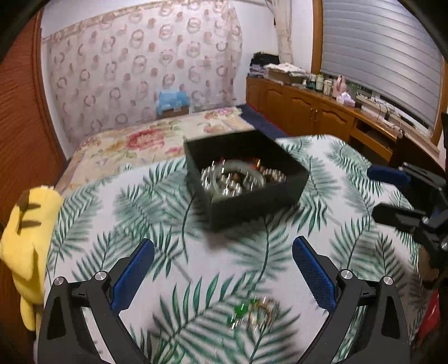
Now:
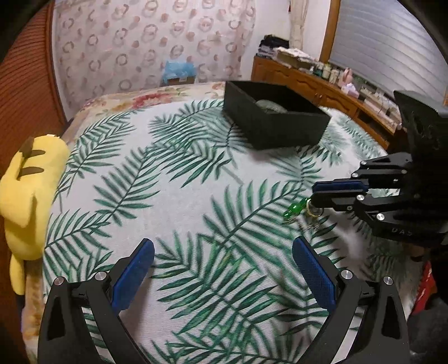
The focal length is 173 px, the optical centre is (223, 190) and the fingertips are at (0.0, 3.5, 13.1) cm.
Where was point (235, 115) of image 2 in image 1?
[195, 184]
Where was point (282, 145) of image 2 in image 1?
[246, 218]
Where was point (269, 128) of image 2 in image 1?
[218, 212]
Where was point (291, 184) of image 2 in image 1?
[247, 276]
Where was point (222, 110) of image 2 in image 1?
[186, 175]
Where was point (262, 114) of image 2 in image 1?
[207, 202]
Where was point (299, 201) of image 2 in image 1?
[253, 298]
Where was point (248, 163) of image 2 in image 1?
[201, 253]
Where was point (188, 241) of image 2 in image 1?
[141, 334]
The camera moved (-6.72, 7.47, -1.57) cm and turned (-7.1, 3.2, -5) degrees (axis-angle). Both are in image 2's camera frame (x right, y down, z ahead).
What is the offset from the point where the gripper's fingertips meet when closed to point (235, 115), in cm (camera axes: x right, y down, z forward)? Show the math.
Match in image 1: (195, 184)
Lens distortion: small
Corrected for the turn = (195, 184) rotated by (7.1, -3.2, 5) degrees = (186, 159)
Disparity in x = 186 - 235 = -49 px
Pixels from centre = 186 - 223 = -37 px
Depth = (focal length · move right - pixels from centre · move ahead) / disparity = (173 · (-6.72) - (-37) · (-1.57)) / (-49) = (-1162.56 - 58.09) / (-49) = -1220.65 / (-49) = 24.9 cm
Right of the camera ≈ 1.7 cm
Down from the camera ≈ -11.7 cm
Offset = (right, down, depth) - fingertips = (1.7, -11.7, 24.9) - (0.0, 3.5, 13.1) = (1.7, -15.2, 11.8) cm
Between the fingers? no
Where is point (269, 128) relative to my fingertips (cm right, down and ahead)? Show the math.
Match in image 1: (218, 212)
Lens distortion: too large to triangulate
Estimated depth ≈ 18.9 cm
Right of the camera ≈ 5.3 cm
Down from the camera ≈ -7.4 cm
Offset = (right, down, depth) - fingertips = (5.3, -7.4, 18.9) - (0.0, 3.5, 13.1) = (5.3, -10.9, 5.8) cm
Between the fingers? no
